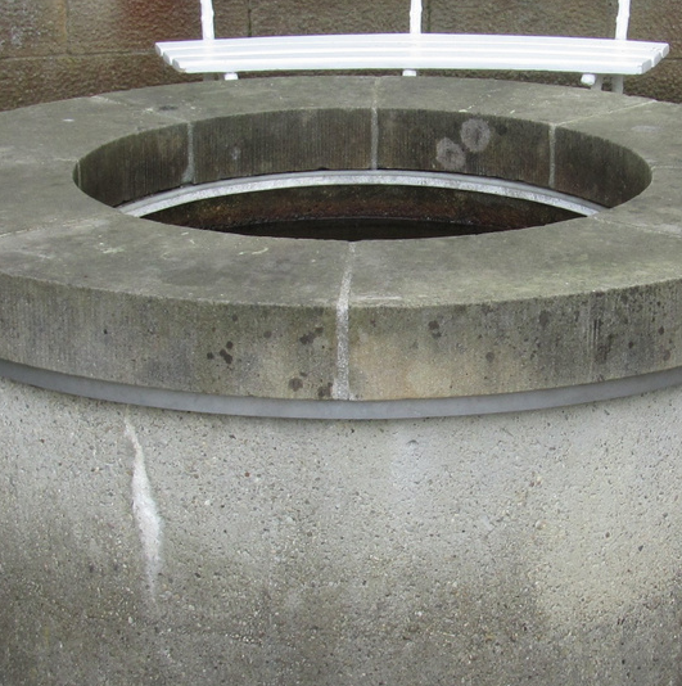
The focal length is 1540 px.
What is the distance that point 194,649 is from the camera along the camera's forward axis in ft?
9.09

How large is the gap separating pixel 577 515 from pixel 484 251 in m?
0.51

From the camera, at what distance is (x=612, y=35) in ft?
23.6

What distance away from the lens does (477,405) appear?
2564 mm

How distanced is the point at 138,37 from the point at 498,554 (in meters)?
5.08

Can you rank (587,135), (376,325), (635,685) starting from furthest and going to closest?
(587,135), (635,685), (376,325)

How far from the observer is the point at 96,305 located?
257 cm

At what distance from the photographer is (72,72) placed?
722 centimetres

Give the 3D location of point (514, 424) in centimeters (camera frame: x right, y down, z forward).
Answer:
(30, 14, 262)

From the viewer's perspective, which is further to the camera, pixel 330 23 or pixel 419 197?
pixel 330 23

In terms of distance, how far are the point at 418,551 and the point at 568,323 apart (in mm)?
478

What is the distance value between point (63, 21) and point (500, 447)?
199 inches

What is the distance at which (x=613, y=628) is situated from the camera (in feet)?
9.34

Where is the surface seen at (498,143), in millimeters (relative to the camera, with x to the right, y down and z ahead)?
(406, -514, 3937)

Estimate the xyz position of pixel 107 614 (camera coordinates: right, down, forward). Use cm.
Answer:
(-42, 49, 282)

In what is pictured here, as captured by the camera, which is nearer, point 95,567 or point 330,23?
point 95,567

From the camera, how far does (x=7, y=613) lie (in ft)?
9.81

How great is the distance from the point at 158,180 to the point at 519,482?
159 centimetres

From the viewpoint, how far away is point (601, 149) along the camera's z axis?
12.2 feet

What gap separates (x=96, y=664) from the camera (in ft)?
9.43

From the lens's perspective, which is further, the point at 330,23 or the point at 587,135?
the point at 330,23

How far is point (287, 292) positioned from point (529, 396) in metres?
0.44

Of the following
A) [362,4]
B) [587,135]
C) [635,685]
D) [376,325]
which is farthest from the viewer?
[362,4]
